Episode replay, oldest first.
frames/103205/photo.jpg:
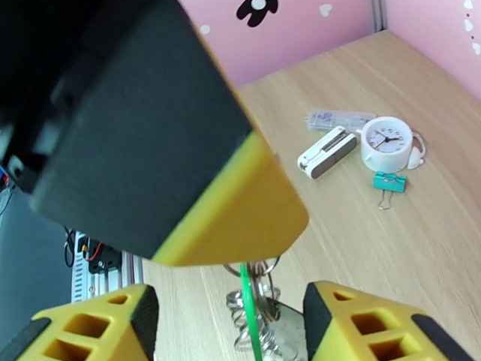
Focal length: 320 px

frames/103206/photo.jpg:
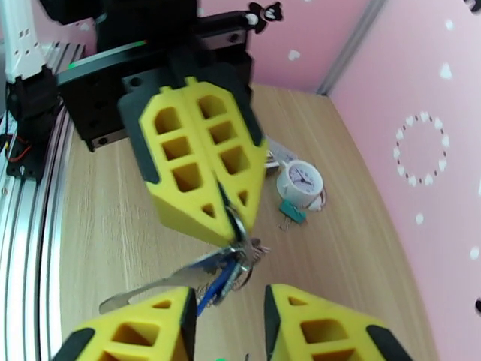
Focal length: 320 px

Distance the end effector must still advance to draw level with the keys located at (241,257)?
approx. 2.5 cm
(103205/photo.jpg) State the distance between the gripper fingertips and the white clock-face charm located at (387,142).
approx. 43.9 cm
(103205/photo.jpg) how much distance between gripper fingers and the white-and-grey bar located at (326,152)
approx. 42.5 cm
